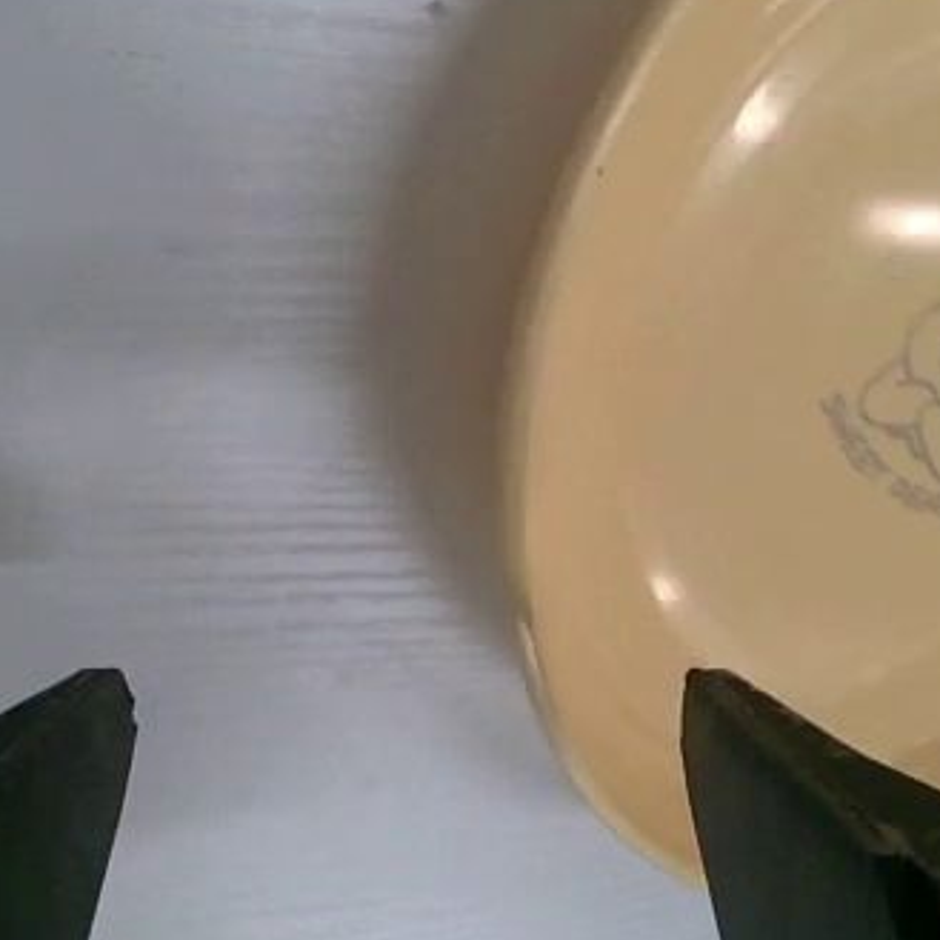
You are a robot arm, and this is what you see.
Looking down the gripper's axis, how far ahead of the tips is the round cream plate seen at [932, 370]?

about 7.2 cm

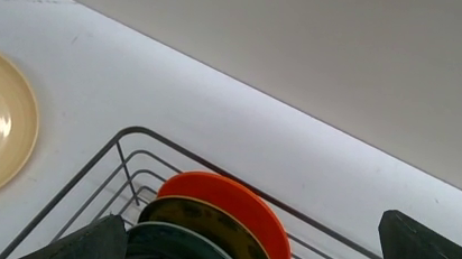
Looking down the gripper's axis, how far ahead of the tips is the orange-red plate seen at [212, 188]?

about 16.0 cm

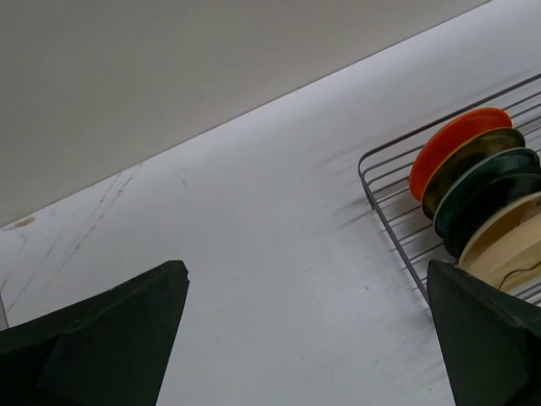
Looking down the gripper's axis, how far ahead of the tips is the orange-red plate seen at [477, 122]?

about 30.9 cm

